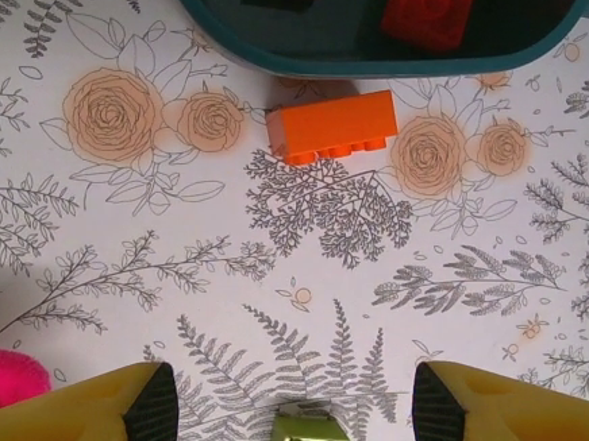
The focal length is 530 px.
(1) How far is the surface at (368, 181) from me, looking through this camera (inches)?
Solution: 9.9 inches.
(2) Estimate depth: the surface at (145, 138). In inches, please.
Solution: 8.8 inches.
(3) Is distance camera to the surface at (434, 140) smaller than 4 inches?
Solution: No.
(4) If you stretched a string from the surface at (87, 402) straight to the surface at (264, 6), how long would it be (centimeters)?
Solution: 19.3 centimeters.
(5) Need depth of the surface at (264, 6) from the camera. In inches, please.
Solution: 8.9 inches.
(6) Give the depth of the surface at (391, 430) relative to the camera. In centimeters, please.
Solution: 26.8 centimeters.
